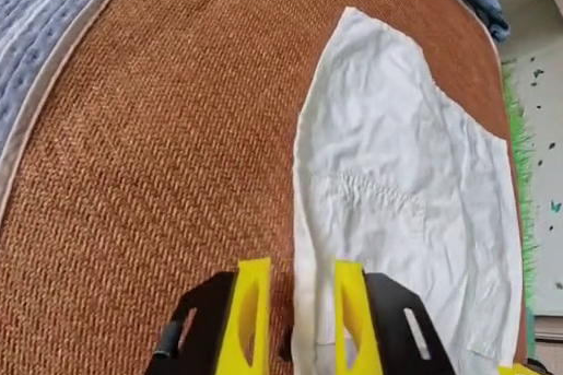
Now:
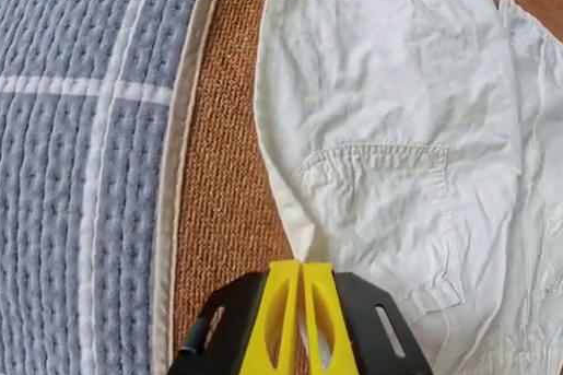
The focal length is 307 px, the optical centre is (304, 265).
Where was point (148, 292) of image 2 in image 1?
out of view
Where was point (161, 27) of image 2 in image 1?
[0, 103]
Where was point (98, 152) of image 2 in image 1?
out of view
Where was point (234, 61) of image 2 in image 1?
[60, 146]
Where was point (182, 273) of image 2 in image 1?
out of view
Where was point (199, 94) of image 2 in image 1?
[16, 183]
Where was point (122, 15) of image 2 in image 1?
out of view
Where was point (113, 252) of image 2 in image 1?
out of view
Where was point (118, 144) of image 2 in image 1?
out of view
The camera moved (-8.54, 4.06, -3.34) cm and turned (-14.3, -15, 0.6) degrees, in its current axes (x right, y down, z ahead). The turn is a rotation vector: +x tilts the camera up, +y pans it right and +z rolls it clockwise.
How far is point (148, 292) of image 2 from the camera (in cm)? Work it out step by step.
In image 1: out of view, so can't triangulate
Estimated depth ≈ 25.0 cm
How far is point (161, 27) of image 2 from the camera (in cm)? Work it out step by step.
In image 1: (0, 103)
Lens distortion: too large to triangulate
Estimated depth ≈ 21.6 cm
